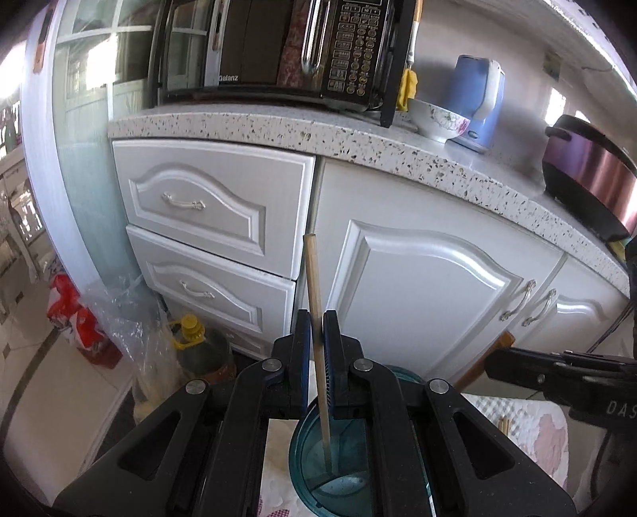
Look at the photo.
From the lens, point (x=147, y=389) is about 550 mm away.
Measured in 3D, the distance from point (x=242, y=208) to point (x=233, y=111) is 150 mm.
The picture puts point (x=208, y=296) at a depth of 504 mm.
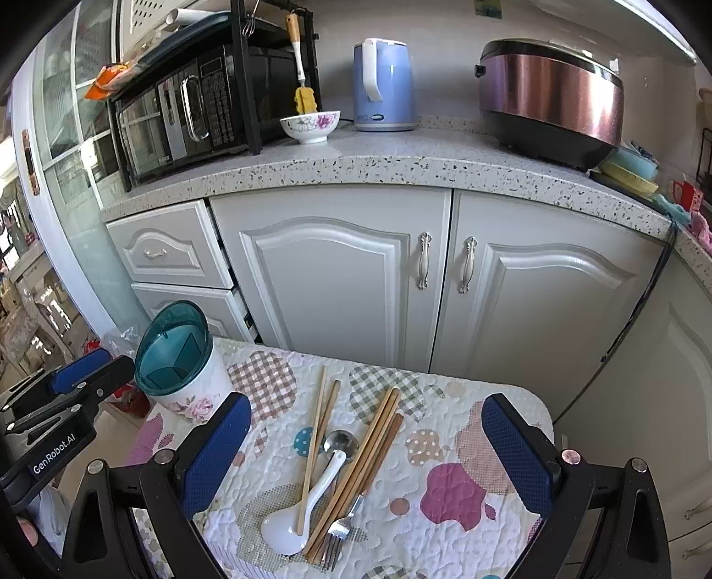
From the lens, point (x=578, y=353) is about 468 mm away.
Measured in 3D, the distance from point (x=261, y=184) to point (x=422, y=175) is 249 mm.
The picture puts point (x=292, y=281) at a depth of 560 mm.
